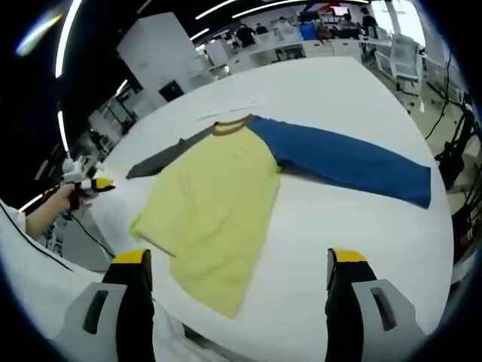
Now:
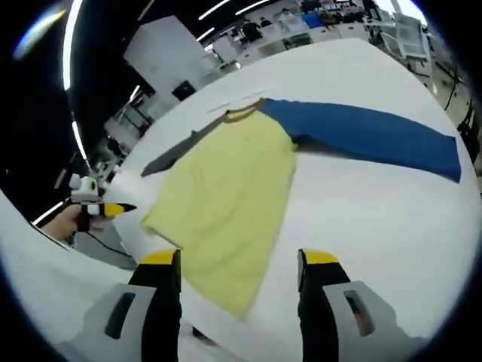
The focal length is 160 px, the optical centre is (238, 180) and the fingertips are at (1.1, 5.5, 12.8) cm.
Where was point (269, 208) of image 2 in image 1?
[255, 224]
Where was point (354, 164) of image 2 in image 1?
[333, 190]
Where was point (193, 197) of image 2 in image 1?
[183, 208]
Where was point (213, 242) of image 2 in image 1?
[203, 251]
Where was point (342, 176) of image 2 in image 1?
[319, 199]
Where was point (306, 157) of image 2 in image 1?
[288, 179]
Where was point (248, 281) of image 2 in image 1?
[237, 287]
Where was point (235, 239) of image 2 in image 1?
[224, 249]
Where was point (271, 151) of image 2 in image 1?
[257, 170]
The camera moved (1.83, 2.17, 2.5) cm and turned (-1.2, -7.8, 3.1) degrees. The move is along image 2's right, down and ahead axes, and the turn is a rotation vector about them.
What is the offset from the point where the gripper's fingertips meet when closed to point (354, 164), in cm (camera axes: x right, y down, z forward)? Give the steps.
Match in image 1: (333, 190)
Lens distortion: too large to triangulate
Estimated depth: about 16.2 cm
Right of the camera: about 14.5 cm
Down from the camera: about -2.1 cm
Offset = (right, down, depth) - fingertips = (14.5, -2.1, 16.2) - (1.1, 5.5, 12.8) = (13.4, -7.6, 3.4) cm
Between the fingers? no
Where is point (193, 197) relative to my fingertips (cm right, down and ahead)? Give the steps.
Match in image 1: (183, 208)
Lens distortion: too large to triangulate
Estimated depth: about 29.4 cm
Right of the camera: about -8.5 cm
Down from the camera: about 3.2 cm
Offset = (right, down, depth) - fingertips = (-8.5, 3.2, 29.4) - (1.1, 5.5, 12.8) = (-9.6, -2.3, 16.6) cm
Between the fingers? no
